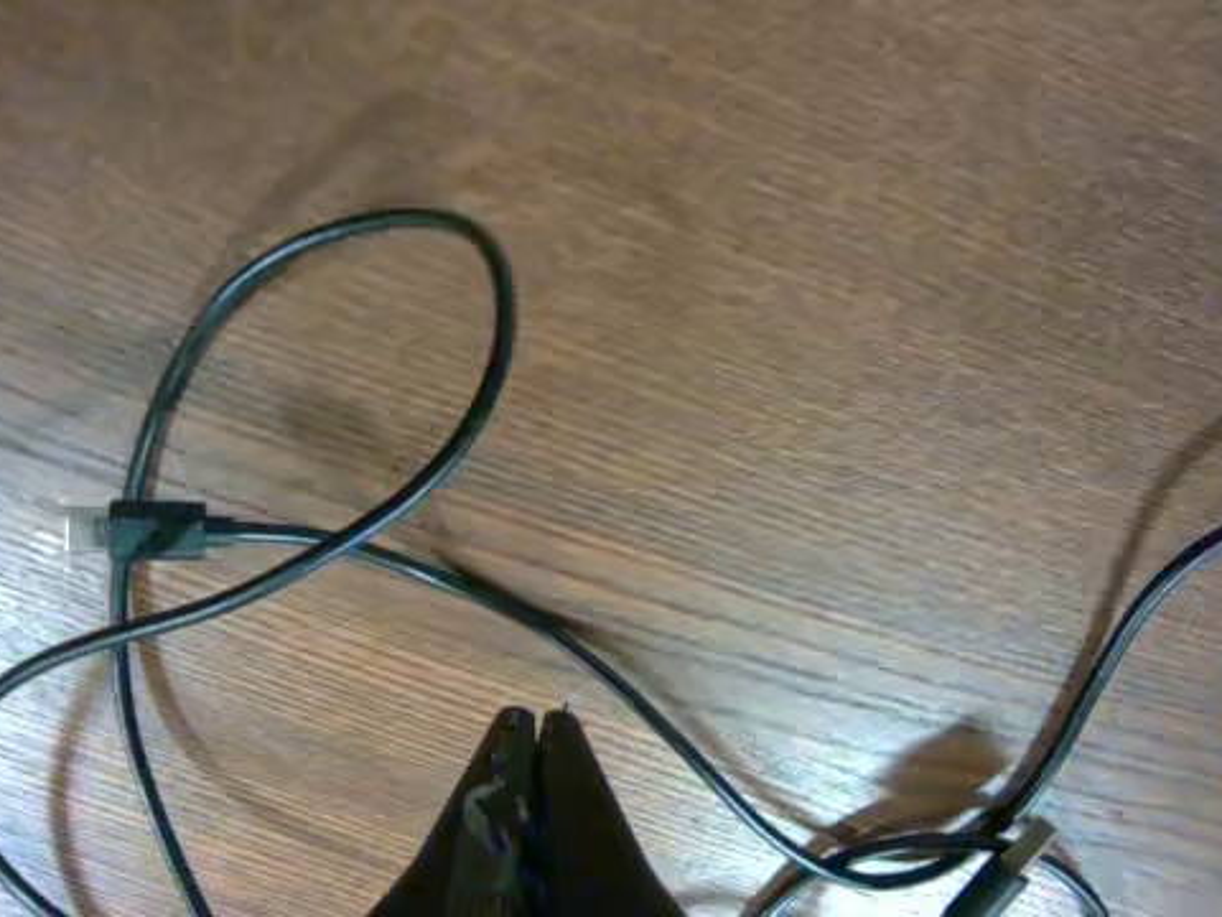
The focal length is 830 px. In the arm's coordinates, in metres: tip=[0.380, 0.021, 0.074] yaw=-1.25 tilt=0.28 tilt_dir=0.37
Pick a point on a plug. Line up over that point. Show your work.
Plug: at (156, 533)
Spot straight below the gripper: (555, 552)
Error right in the picture ≈ -0.084 m
Error up in the picture ≈ 0.004 m
Picture right, in the arm's axes = (cos(yaw), sin(yaw)) = (cos(-1.25), sin(-1.25)) = (0.315, -0.949)
Picture up, in the arm's axes = (-sin(yaw), cos(yaw)) = (0.949, 0.315)
Move = error right × picture right + error up × picture up = -0.084 × (0.315, -0.949) + 0.004 × (0.949, 0.315) = (-0.023, 0.081) m
New position = tip + move = (0.380, 0.021) + (-0.023, 0.081) = (0.357, 0.102) m
Distance to move = √((-0.023)² + 0.081²) = 0.084 m
Lined up to begin with (within 0.02 m)? 0.084 ≥ 0.02, so no
